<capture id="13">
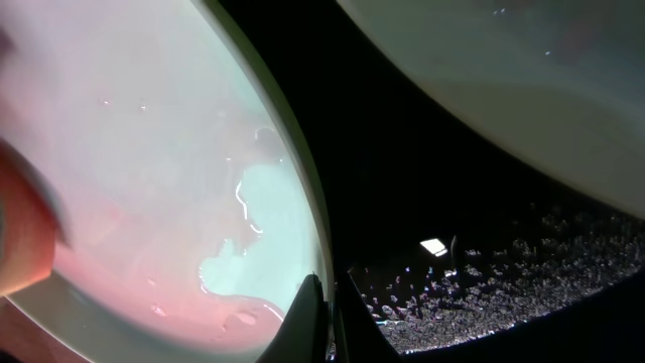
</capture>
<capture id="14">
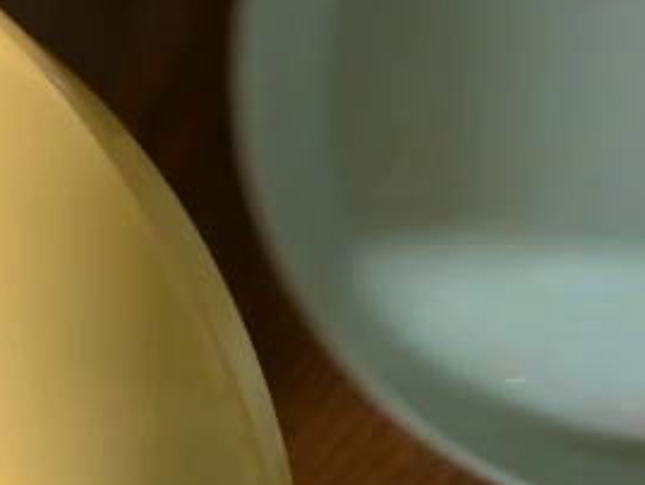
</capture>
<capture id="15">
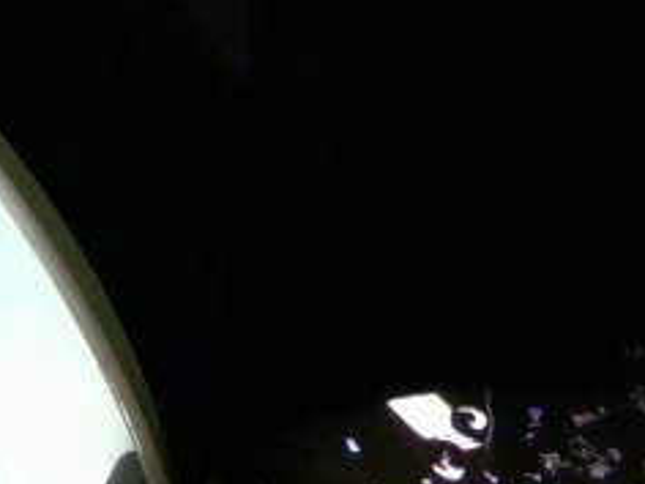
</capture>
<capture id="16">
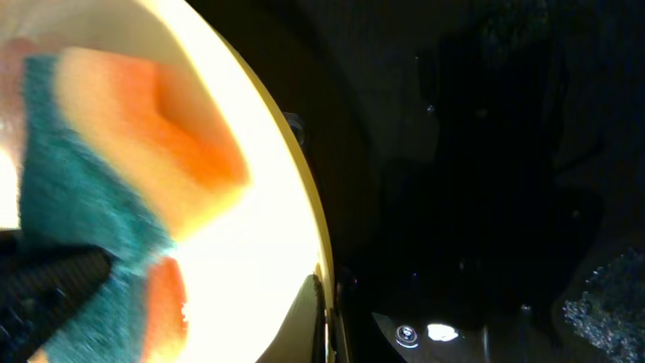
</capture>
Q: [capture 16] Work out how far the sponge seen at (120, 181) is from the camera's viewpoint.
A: 108 mm
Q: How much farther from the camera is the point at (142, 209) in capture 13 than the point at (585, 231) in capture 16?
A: 53 mm
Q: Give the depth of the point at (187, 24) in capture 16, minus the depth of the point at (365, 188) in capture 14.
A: -87 mm
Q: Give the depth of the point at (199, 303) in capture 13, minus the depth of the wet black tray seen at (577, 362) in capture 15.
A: 41 mm
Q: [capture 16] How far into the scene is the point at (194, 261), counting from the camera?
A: 120 mm
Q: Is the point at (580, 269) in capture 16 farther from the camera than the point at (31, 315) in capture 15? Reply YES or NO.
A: NO
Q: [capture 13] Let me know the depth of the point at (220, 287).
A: 128 mm
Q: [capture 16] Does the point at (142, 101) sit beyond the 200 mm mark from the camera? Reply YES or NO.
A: NO
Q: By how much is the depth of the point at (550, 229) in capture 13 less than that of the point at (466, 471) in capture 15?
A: 25 mm
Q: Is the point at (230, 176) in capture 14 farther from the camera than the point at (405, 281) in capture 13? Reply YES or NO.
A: YES
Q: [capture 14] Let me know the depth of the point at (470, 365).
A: 172 mm
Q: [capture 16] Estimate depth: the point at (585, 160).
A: 66 mm
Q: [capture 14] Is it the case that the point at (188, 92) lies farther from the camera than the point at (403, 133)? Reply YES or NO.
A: YES
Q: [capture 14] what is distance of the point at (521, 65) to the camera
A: 173 mm
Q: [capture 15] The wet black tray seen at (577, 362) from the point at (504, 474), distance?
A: 16 mm
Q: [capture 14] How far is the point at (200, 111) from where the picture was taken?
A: 211 mm
